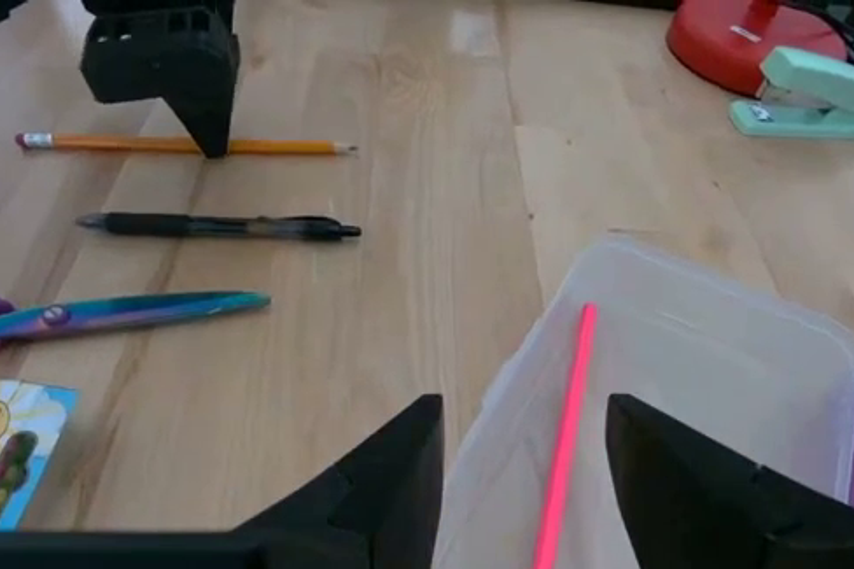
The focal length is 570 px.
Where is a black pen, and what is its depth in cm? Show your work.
Position in the image: (305, 228)
Endpoints: (79, 224), (359, 229)
Size in pixels = √((359 − 79)² + (229 − 224)²) = 280 px
Actual size ≈ 14.2 cm
Depth = focal length × actual size ÷ size in pixels = 570 × 14.2 ÷ 280 = 28.9 cm
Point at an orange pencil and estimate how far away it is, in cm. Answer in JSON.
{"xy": [34, 140], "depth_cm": 31.9}
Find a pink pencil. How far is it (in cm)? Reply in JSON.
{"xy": [578, 379], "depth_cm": 26.5}
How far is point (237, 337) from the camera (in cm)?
26.1
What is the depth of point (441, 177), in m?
0.348
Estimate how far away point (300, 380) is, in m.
0.251
